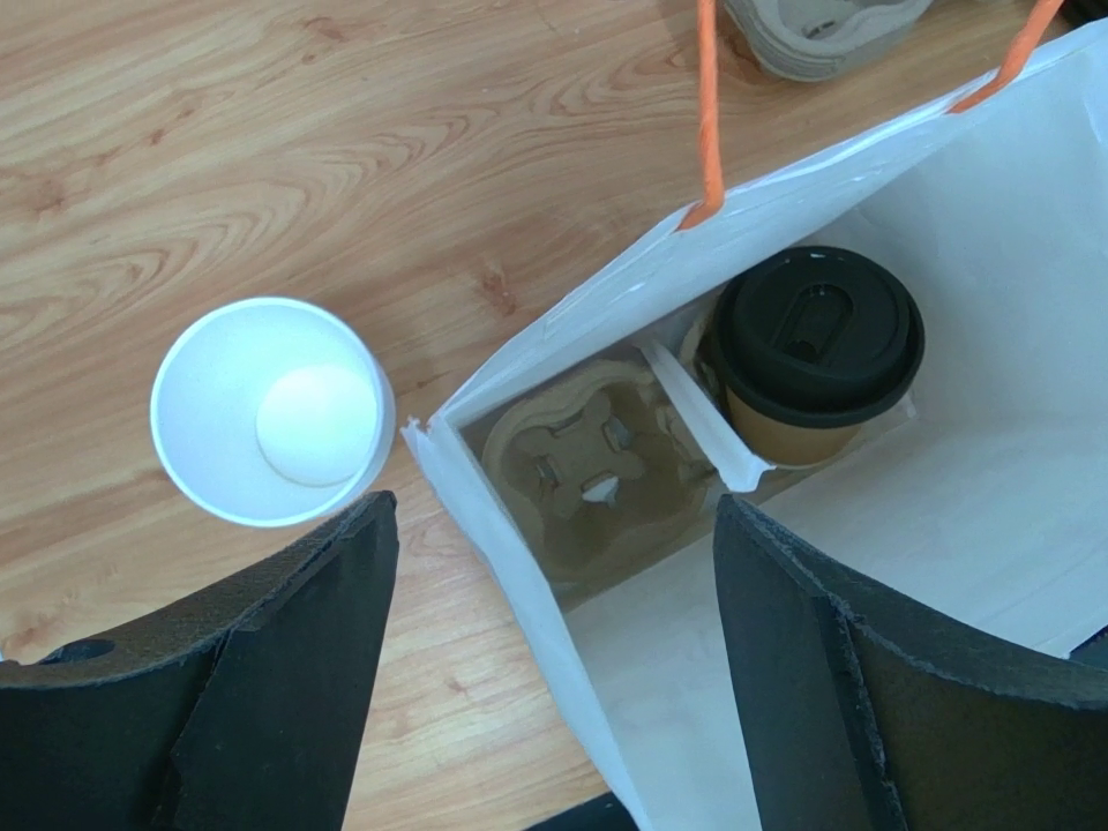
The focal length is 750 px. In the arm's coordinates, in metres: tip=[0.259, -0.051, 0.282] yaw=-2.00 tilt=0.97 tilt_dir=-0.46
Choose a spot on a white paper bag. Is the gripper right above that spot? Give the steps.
White paper bag: at (1062, 215)
Going straight down, the gripper lands at: (534, 503)
Offset right in the image ≈ 0.172 m
Offset up in the image ≈ 0.100 m
Image right, in the arm's axes = (cos(yaw), sin(yaw)) = (cos(-2.00), sin(-2.00)) = (-0.416, -0.909)
Image up, in the arm's axes = (-sin(yaw), cos(yaw)) = (0.909, -0.416)
Move = offset right * image right + offset up * image up = 0.172 * (-0.416, -0.909) + 0.100 * (0.909, -0.416) = (0.019, -0.198) m
New position = tip + move = (0.259, -0.051) + (0.019, -0.198) = (0.278, -0.249) m
Length of the move = sqrt(0.019^2 + (-0.198)^2) = 0.199 m
Lined up (within 0.02 m)? 0.199 >= 0.02, so no
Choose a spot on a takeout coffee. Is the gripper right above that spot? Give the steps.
Takeout coffee: at (816, 321)
Going straight down, the gripper lands at: (534, 503)
Offset right in the image ≈ 0.119 m
Offset up in the image ≈ 0.080 m
Image right, in the arm's axes = (cos(yaw), sin(yaw)) = (cos(-2.00), sin(-2.00)) = (-0.416, -0.909)
Image up, in the arm's axes = (-sin(yaw), cos(yaw)) = (0.909, -0.416)
Move = offset right * image right + offset up * image up = 0.119 * (-0.416, -0.909) + 0.080 * (0.909, -0.416) = (0.023, -0.141) m
New position = tip + move = (0.259, -0.051) + (0.023, -0.141) = (0.282, -0.192) m
Length of the move = sqrt(0.023^2 + (-0.141)^2) = 0.143 m
Lined up (within 0.02 m)? 0.143 >= 0.02, so no
